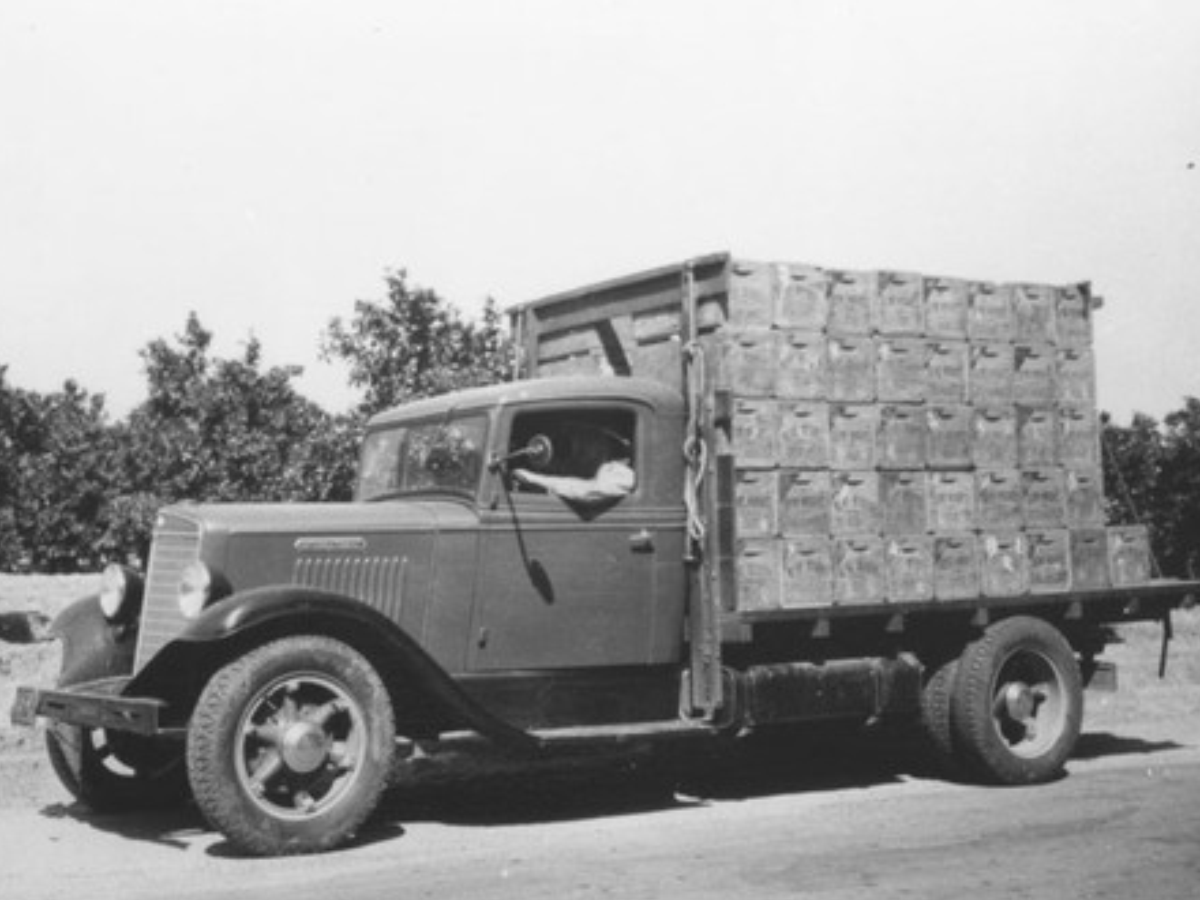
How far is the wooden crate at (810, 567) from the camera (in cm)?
734.8
